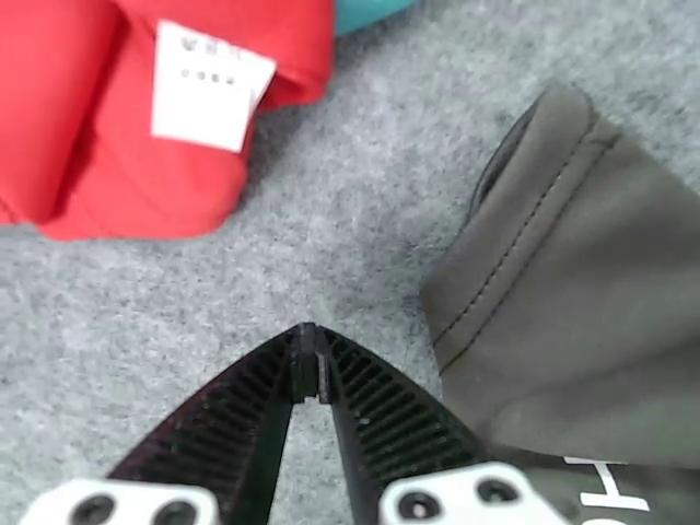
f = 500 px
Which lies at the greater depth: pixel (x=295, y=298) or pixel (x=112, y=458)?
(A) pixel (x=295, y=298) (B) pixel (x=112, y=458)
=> B
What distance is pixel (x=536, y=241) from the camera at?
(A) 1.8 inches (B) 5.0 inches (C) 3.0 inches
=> B
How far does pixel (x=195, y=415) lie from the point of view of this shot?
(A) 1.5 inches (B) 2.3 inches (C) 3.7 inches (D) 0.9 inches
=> C
